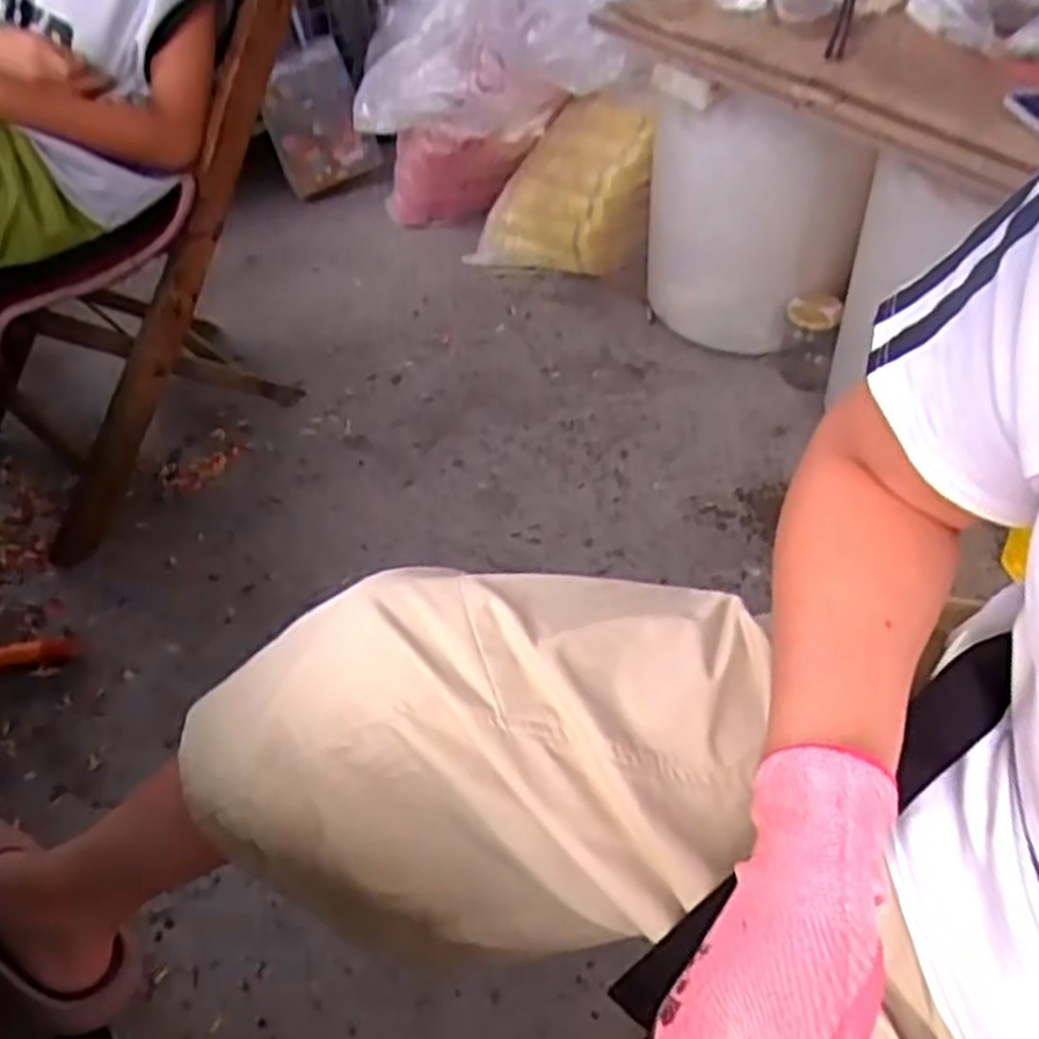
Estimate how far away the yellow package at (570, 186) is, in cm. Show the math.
Opposite edges: (463, 257), (636, 257)
Physical span ≈ 28.3 cm
Apparent span = 636 - 463 = 173 px
Focal length ≈ 920 px
Distance = focal length * physical span / apparent span = 920 * 28.3 / 173 = 150.5 cm
